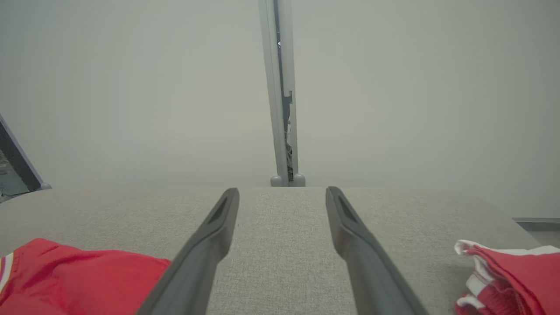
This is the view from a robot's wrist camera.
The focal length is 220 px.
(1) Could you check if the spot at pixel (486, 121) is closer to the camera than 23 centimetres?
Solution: No
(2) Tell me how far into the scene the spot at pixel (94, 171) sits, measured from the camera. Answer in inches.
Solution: 31.3 inches
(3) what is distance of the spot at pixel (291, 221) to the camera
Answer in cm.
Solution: 32.0 centimetres
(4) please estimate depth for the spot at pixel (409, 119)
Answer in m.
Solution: 0.587 metres
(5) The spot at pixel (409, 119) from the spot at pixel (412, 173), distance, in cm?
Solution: 17.6 centimetres
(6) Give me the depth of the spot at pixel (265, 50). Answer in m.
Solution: 0.560 metres
